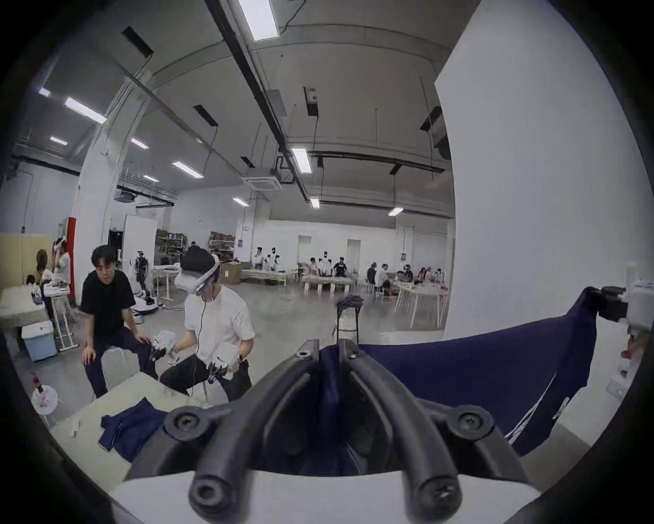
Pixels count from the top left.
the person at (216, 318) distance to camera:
0.94 m
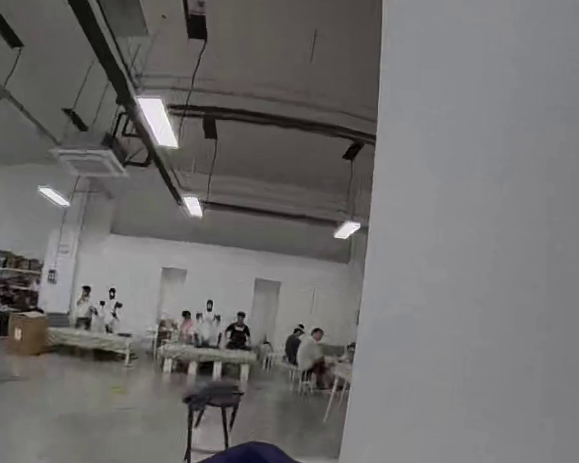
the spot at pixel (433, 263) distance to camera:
0.78 m
